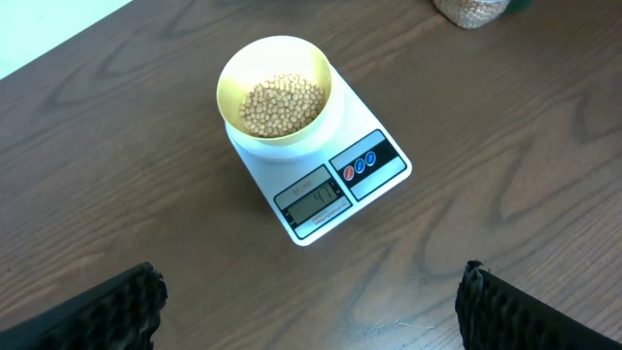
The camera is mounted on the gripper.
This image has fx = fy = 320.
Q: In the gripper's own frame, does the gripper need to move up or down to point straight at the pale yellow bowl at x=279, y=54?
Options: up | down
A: up
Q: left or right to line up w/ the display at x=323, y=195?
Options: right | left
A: right
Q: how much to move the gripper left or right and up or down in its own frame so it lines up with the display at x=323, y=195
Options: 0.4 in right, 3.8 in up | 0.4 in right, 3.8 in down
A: 0.4 in right, 3.8 in down
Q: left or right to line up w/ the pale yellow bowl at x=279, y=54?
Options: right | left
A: left
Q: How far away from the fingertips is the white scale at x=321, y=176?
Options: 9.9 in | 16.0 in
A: 9.9 in
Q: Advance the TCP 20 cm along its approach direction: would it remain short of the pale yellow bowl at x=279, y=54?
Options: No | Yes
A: Yes
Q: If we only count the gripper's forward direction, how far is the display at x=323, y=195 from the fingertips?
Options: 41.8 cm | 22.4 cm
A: 22.4 cm
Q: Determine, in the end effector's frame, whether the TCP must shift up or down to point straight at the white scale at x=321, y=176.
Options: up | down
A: down
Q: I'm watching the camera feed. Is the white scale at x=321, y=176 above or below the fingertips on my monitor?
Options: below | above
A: above
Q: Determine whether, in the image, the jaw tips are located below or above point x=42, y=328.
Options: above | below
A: above
